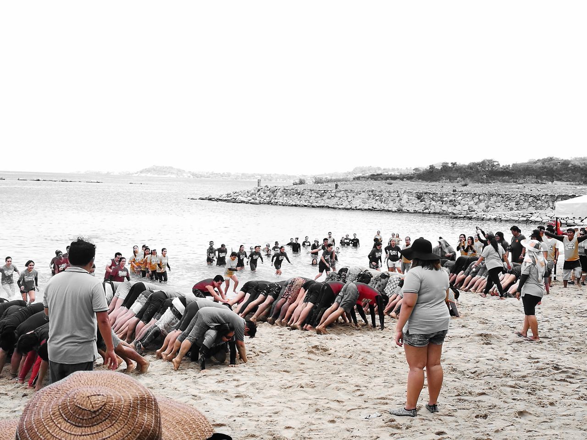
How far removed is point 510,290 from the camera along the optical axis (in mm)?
11383

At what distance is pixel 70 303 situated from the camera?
3719 millimetres

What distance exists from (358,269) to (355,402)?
190 inches

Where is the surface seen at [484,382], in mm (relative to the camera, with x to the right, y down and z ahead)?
(2310, 1961, 5648)

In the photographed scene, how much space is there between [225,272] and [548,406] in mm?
10200

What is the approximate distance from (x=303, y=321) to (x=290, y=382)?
9.09 ft

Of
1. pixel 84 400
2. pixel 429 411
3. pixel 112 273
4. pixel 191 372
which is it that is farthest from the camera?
pixel 112 273

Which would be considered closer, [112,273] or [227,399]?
[227,399]

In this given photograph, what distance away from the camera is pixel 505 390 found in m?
5.36

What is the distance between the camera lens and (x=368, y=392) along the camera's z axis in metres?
5.42

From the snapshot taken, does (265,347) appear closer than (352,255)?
Yes

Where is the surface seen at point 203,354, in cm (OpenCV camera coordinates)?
(-124, 186, 647)

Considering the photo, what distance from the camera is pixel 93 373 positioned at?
180cm

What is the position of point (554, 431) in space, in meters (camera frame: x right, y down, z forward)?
(2.38, 1.93, 4.27)

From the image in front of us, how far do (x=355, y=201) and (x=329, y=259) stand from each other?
47834mm

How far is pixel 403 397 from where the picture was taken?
5.18 metres

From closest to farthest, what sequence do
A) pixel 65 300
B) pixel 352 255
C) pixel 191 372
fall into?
pixel 65 300 < pixel 191 372 < pixel 352 255

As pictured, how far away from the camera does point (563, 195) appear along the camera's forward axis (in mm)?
48094

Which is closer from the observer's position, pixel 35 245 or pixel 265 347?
pixel 265 347

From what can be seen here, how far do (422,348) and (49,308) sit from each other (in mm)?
3278

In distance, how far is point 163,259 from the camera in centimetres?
1512

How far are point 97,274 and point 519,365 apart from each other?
14.5 m

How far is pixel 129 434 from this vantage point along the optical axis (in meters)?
1.61
